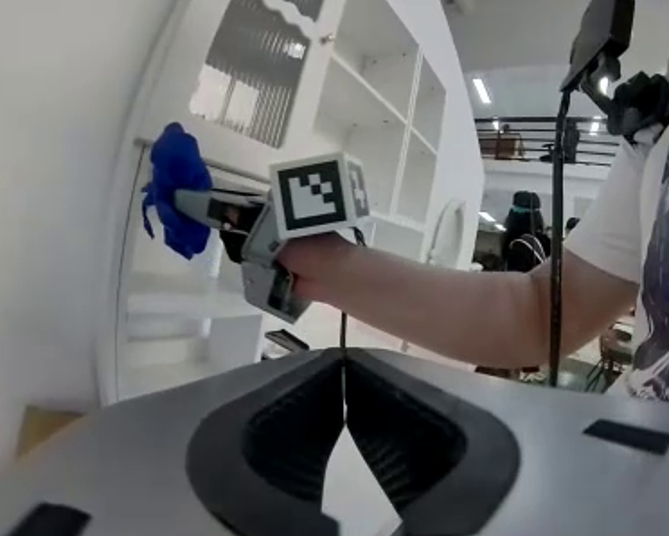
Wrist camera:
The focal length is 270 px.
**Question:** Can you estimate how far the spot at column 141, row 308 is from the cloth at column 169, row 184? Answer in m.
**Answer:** approx. 0.247 m

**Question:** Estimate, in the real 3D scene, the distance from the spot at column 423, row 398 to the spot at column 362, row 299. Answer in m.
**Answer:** approx. 0.180 m

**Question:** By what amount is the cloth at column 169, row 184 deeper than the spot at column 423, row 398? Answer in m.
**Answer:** approx. 0.168 m

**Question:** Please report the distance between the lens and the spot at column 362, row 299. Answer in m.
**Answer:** approx. 0.254 m

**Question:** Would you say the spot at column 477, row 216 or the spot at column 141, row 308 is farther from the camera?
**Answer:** the spot at column 477, row 216

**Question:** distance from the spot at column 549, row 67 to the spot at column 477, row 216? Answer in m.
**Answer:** approx. 4.304 m

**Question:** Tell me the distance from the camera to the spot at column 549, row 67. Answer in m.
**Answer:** approx. 3.428 m

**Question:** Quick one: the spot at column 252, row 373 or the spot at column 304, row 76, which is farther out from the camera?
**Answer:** the spot at column 304, row 76

